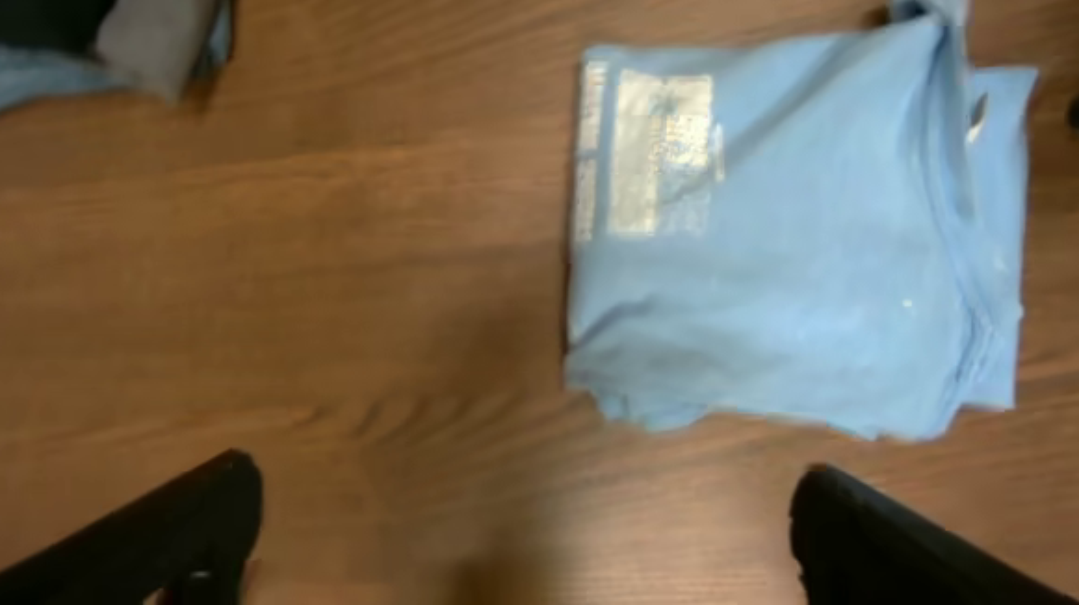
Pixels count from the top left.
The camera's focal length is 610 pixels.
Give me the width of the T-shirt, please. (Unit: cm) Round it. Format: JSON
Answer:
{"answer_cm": 24}
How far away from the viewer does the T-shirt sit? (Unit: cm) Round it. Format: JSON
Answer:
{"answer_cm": 33}
